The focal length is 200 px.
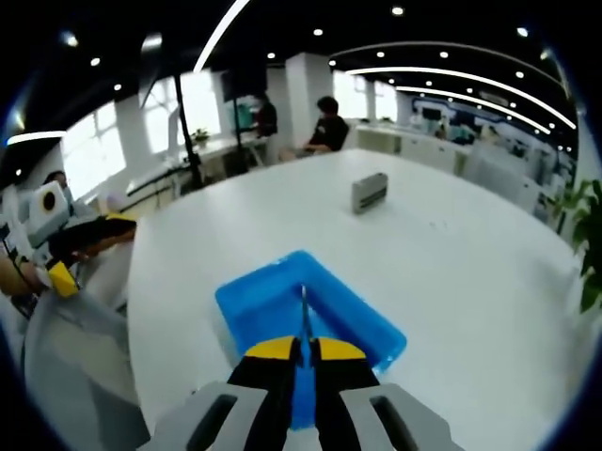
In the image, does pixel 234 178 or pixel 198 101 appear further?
pixel 198 101

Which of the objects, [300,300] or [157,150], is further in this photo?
[157,150]

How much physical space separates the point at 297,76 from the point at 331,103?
6.273 ft

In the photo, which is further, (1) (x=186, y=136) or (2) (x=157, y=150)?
(2) (x=157, y=150)

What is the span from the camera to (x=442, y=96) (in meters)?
3.212

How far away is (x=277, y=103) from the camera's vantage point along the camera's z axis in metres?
3.432

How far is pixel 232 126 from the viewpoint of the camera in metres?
1.598

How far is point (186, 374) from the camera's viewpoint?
6.38 inches

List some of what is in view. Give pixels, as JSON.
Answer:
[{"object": "windows", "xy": [193, 105]}]

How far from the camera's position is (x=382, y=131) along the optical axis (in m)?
2.505

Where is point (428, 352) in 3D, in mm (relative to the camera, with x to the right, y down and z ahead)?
(142, 129, 168)

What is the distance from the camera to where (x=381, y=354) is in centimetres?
16.3

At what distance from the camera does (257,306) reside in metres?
0.243

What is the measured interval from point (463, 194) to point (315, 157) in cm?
67.2

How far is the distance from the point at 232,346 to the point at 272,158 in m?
2.419

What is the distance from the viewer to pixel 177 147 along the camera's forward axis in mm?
616

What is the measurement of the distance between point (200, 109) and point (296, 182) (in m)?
3.672

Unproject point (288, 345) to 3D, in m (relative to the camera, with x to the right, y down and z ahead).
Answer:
(-0.008, 0.052, 0.088)
